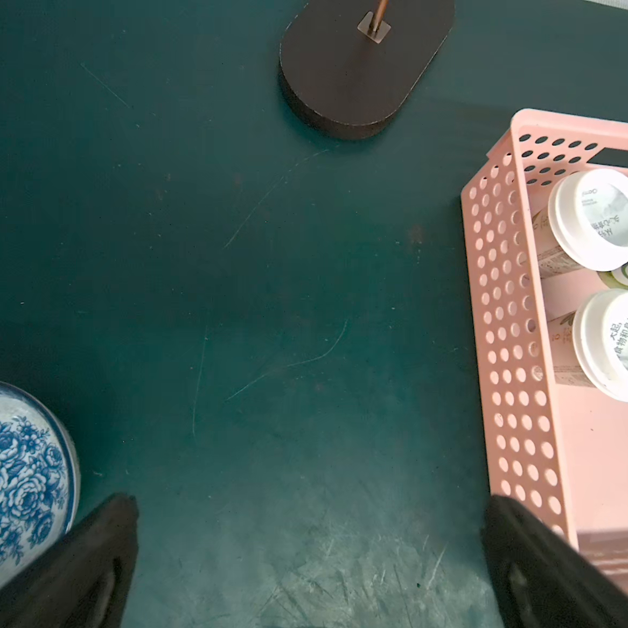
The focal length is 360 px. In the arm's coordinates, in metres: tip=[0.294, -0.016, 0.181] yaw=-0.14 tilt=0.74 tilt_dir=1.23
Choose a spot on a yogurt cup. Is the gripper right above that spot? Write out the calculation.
Yogurt cup: at (616, 342)
Where the gripper would land: (268, 450)
Error right in the image ≈ 0.229 m
Error up in the image ≈ 0.068 m
Image right, in the arm's axes = (cos(yaw), sin(yaw)) = (cos(-0.14), sin(-0.14)) = (0.990, -0.140)
Image up, in the arm's axes = (-sin(yaw), cos(yaw)) = (0.140, 0.990)
Move = error right · image right + error up · image up = 0.229 · (0.990, -0.140) + 0.068 · (0.140, 0.990) = (0.236, 0.035) m
Goal = tip + move = (0.294, -0.016) + (0.236, 0.035) = (0.530, 0.019) m
Distance to move = √(0.236² + 0.035²) = 0.239 m
Lined up (within 0.02 m)? 0.239 ≥ 0.02, so no
